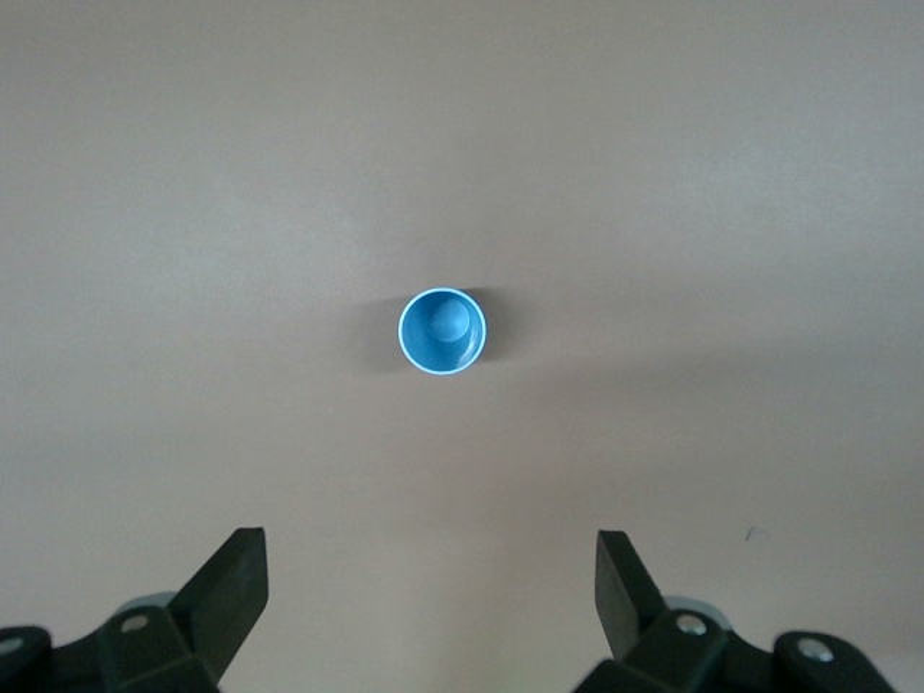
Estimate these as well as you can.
What's the z-distance of the blue cup located at (441, 325) from the camera, in cm?
approx. 59.0 centimetres

Give the vertical distance between the gripper's pointing direction and the blue cup located at (441, 325) in the hand-mounted camera view. Use cm.
5.3 centimetres up

